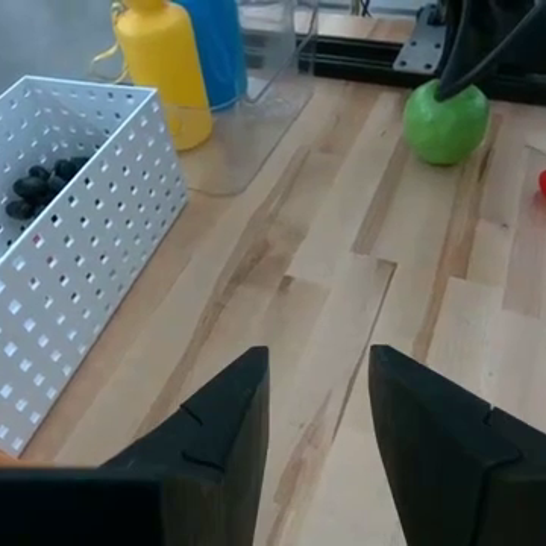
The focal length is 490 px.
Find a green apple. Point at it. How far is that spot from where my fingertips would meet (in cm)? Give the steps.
Where the fingertips would meet: pixel (322, 363), depth: about 11.0 cm
Green apple: pixel (446, 126), depth: about 45.7 cm
Forward = object depth - fingertip depth = 45.7 - 11.0 = 34.7 cm
Right of the fingertips: about 14.8 cm
Down from the fingertips: about -16.0 cm
Straight-line distance = sqrt(forward^2 + right^2 + down^2) = sqrt(34.7^2 + 14.8^2 + (-16.0)^2) = 41.0 cm
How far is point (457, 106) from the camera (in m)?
0.451
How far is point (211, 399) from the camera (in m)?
0.077
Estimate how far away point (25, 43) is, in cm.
286.6
